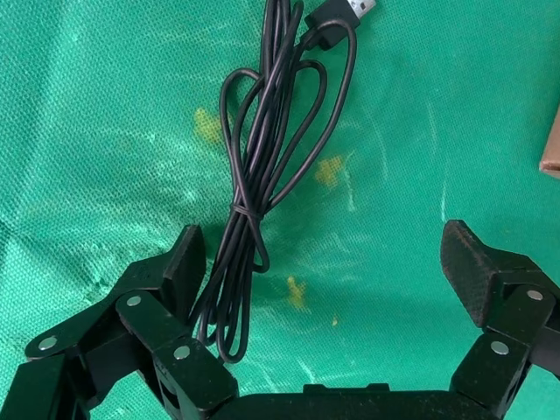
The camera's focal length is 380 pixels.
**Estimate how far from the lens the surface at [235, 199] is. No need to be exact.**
Roughly 14 cm

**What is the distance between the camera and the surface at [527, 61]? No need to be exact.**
Roughly 19 cm

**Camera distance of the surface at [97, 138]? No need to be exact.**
Roughly 13 cm

